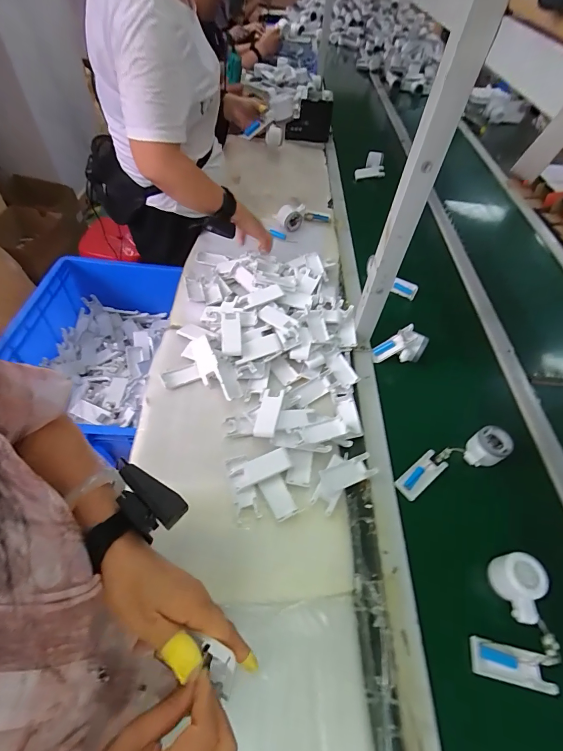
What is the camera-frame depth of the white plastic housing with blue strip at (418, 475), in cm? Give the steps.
Edge pixels: (445, 460), (406, 499)
Real size across the view ≈ 9.7 cm
Size in pixels = sqrt((445 - 406)^2 + (499 - 460)^2) = 55 px
Focal length ≈ 350 px
Distance = focal length * real size / size in pixels = 350 * 9.7 / 55 = 61.7 cm
